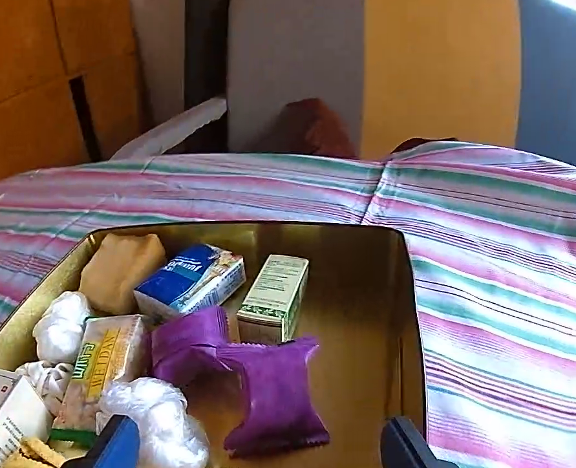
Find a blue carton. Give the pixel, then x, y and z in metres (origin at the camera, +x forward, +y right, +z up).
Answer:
(191, 277), at (0.280, -0.069, -0.031)

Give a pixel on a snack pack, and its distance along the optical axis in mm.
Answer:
(103, 373), 211 mm

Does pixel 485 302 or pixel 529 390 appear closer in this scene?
pixel 529 390

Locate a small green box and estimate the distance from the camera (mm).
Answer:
(275, 298), 250 mm

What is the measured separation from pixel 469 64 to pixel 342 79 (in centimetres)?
30.5

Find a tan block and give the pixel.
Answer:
(123, 273)

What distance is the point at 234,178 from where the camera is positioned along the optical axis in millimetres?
506

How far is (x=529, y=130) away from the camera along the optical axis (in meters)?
0.785

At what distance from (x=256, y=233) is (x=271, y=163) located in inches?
9.52

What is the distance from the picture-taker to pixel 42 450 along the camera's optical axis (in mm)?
153

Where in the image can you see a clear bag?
(159, 420)

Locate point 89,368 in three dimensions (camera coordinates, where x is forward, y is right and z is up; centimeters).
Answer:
(21.4, -12.3, -7.9)

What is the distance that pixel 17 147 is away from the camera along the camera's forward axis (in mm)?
914

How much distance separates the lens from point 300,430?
0.625 feet

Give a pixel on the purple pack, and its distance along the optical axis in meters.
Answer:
(278, 399), 0.187 meters

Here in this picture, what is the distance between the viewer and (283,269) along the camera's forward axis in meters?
0.277

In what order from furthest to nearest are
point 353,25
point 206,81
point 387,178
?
point 206,81 → point 353,25 → point 387,178

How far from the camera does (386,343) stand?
25.7 cm

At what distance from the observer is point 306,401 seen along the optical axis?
0.622 feet

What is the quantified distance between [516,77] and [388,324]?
0.798m

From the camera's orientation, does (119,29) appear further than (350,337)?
Yes

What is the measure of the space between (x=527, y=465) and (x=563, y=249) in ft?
0.878

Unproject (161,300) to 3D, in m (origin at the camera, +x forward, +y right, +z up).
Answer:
(0.261, -0.087, -0.044)
